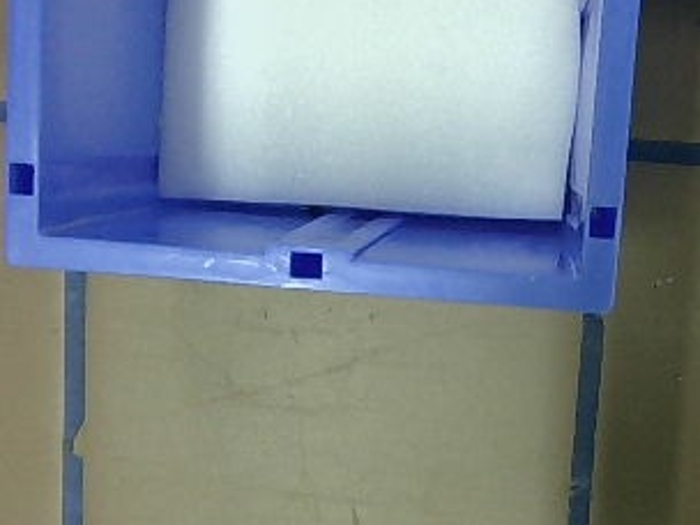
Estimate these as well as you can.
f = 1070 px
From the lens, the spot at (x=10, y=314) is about 0.519m away.
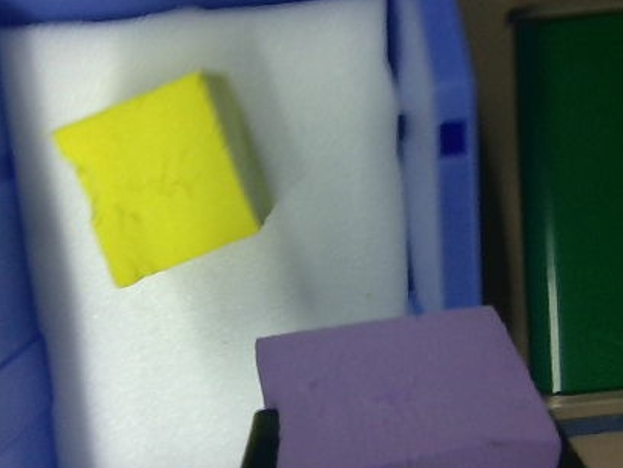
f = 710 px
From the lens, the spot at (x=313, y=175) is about 0.316m away.
